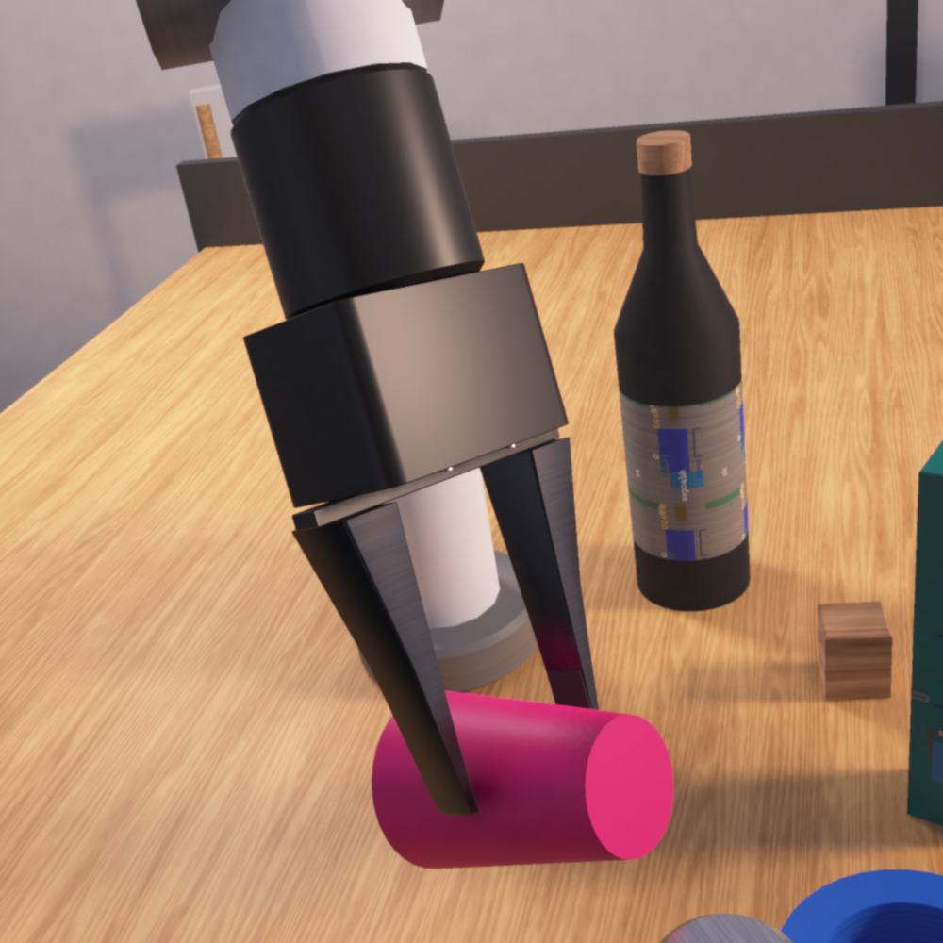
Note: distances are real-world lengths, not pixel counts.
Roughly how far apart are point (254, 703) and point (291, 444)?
1.331 ft

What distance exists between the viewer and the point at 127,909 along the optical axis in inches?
25.82

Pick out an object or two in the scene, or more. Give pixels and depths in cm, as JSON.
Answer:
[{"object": "cup", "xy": [530, 787], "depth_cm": 42.8}]

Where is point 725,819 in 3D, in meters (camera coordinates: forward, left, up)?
(0.651, -0.133, -0.182)

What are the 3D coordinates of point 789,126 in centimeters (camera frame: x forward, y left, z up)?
(141.2, -36.1, 39.1)

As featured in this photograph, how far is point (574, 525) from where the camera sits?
485 millimetres

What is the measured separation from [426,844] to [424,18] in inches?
11.95

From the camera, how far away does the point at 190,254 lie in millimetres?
3159

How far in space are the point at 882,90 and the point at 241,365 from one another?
2633 millimetres

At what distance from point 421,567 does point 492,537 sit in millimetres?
180

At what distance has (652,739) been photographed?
44.2 cm

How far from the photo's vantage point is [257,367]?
0.43m

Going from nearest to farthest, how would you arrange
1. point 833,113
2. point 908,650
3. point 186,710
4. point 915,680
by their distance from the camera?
point 915,680 → point 908,650 → point 186,710 → point 833,113

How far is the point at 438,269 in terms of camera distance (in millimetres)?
419

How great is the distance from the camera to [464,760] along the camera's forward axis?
17.68 inches

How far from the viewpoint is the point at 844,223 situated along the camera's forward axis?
4.624ft

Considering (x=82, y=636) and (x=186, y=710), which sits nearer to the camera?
(x=186, y=710)
